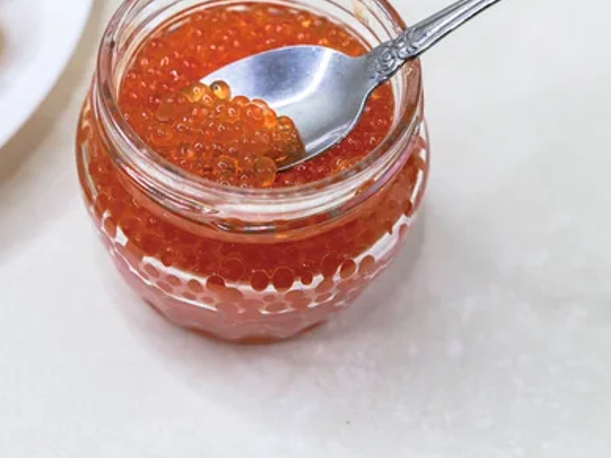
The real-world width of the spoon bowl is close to 3.3 centimetres.
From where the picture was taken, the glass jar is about 32.6 centimetres away.
